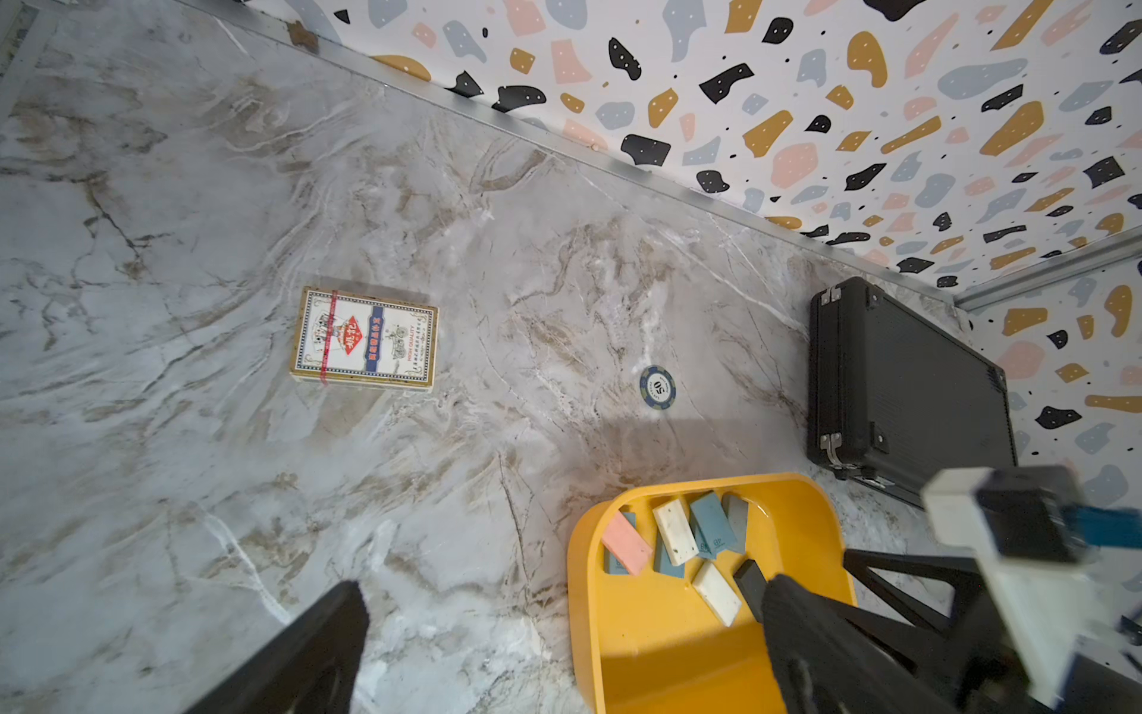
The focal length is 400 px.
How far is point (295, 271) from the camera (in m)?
0.287
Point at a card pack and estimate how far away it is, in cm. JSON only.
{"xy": [366, 339], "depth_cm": 27.7}
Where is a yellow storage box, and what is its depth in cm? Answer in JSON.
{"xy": [578, 586], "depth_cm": 26.9}
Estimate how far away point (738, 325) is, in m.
0.448
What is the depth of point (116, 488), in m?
0.226
